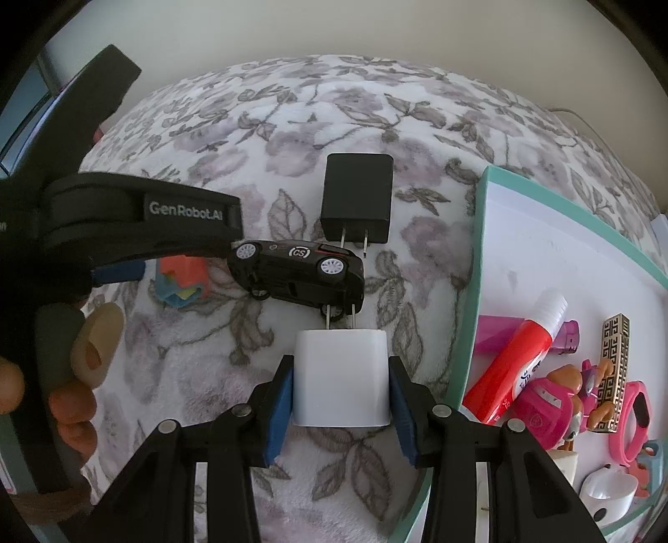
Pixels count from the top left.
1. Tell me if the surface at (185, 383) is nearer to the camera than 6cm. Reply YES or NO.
NO.
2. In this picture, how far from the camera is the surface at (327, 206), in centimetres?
13.5cm.
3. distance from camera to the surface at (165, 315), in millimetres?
148mm.
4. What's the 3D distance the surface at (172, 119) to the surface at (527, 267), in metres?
0.494m.
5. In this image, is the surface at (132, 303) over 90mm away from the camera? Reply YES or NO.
YES.
